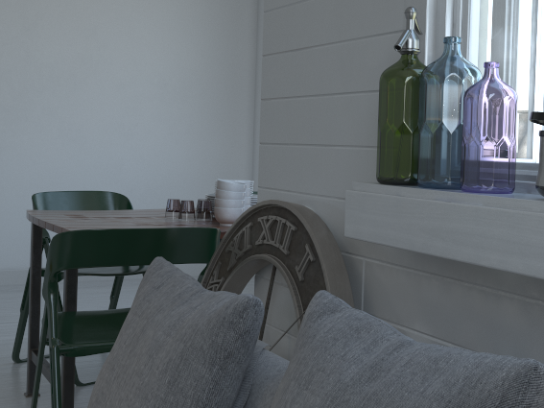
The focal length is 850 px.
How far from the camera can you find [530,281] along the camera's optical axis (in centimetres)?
171

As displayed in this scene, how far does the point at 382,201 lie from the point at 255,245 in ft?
2.95

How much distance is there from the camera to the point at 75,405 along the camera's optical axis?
4291 mm

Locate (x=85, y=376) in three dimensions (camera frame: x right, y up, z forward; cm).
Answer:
(-102, -94, 480)

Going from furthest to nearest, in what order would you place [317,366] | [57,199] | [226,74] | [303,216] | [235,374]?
[226,74]
[57,199]
[303,216]
[235,374]
[317,366]

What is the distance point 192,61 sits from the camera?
8.27 m

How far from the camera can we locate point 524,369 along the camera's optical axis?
3.76ft

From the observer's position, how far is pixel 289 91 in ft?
8.82

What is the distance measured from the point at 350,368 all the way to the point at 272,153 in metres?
1.43

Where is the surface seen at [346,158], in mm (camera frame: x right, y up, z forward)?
(209, 126, 2366)

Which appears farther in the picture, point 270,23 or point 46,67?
point 46,67

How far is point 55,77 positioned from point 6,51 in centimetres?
46

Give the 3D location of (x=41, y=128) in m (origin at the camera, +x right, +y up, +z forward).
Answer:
(-2.05, 0.68, 7.72)

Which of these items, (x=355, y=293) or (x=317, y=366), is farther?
(x=355, y=293)

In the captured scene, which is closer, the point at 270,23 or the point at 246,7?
the point at 270,23

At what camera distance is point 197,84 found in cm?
832

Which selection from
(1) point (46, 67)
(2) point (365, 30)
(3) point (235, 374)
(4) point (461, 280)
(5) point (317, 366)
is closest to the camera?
(5) point (317, 366)

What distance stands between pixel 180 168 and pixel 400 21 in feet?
20.7

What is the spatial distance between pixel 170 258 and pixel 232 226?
0.40m

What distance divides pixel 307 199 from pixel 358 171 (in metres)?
0.30

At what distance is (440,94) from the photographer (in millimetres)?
7908

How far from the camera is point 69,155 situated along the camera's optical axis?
7.85 metres

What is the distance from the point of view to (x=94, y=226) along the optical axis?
150 inches
